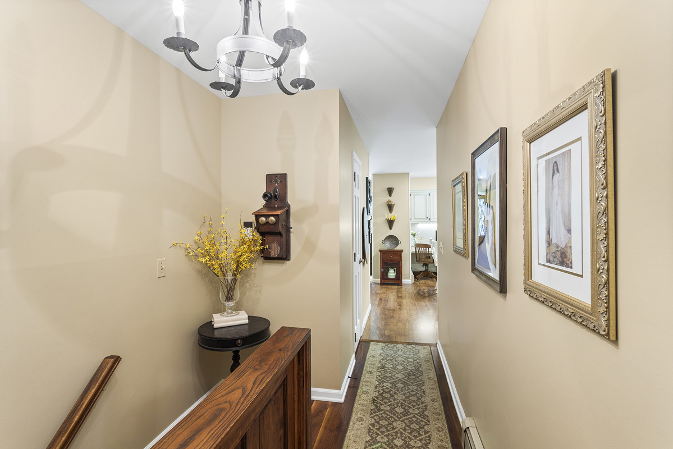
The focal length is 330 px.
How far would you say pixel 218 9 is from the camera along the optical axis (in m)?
1.65

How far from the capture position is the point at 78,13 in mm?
1612

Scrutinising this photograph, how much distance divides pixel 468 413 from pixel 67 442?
216 cm

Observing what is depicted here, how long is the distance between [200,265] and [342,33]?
188 centimetres

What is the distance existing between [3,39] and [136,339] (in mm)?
1543

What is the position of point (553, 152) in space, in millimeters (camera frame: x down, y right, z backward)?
(-204, 619, -942)

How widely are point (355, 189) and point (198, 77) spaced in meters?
1.79

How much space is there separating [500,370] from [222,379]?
7.40 ft

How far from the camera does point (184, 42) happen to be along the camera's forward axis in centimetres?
111

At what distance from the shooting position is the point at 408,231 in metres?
7.59

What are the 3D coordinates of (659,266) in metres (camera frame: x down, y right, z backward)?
(0.08, 0.57, -0.59)

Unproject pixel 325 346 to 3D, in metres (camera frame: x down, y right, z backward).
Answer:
(0.99, -0.09, -2.67)

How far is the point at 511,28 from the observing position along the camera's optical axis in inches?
51.8

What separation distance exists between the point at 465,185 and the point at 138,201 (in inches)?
80.9

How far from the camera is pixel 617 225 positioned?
0.70 meters

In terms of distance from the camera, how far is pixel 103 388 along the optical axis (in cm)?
164

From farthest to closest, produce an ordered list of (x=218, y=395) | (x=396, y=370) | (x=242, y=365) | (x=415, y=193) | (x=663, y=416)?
(x=415, y=193) > (x=396, y=370) > (x=242, y=365) > (x=218, y=395) > (x=663, y=416)

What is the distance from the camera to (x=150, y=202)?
2.04 meters

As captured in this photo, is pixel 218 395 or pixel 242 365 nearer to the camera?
pixel 218 395

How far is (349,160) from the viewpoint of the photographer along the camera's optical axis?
127 inches

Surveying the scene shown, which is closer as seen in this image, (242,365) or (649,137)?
(649,137)

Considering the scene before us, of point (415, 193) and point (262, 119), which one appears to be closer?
point (262, 119)

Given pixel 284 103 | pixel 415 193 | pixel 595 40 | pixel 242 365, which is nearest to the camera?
pixel 595 40
